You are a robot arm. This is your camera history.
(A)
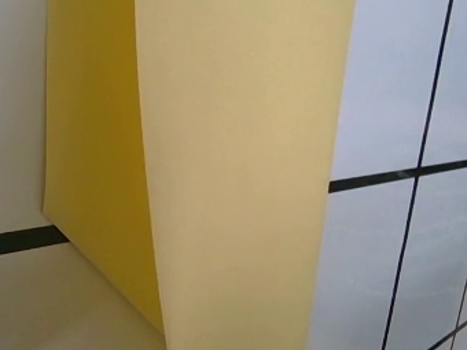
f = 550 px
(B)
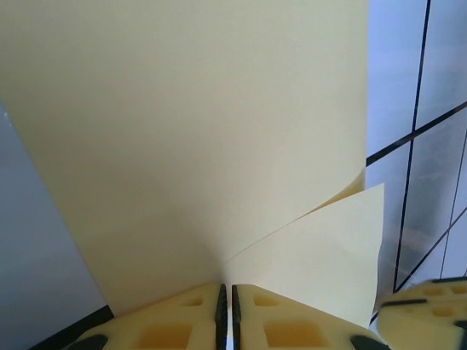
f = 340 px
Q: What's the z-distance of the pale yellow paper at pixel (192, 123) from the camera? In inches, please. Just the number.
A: 3.0
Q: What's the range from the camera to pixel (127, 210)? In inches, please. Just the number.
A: 2.7
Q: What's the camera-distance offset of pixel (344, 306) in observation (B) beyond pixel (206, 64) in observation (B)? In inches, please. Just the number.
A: 3.3
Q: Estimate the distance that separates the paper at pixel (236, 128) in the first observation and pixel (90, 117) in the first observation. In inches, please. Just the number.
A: 1.8
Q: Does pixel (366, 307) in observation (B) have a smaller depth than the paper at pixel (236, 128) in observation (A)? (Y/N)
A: N
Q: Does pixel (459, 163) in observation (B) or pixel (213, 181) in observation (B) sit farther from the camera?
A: pixel (459, 163) in observation (B)
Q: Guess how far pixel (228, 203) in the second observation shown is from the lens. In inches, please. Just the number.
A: 3.5
